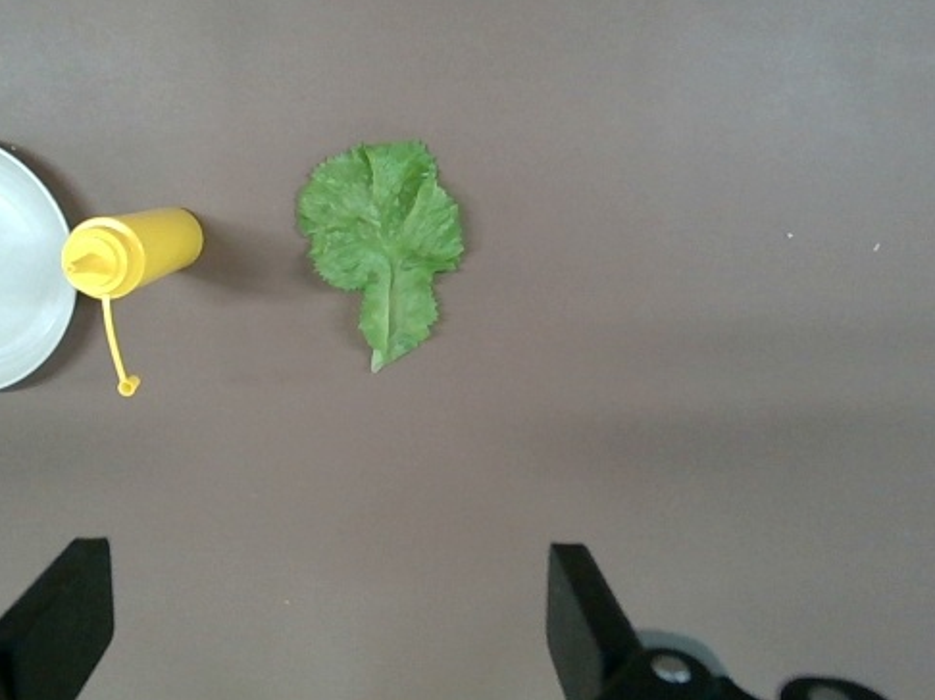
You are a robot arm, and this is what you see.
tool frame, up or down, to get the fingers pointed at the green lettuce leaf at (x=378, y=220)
up
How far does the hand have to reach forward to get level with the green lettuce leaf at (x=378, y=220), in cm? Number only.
38.9
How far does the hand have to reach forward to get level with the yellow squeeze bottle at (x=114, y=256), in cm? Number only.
26.2
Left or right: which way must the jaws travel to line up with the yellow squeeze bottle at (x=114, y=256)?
left
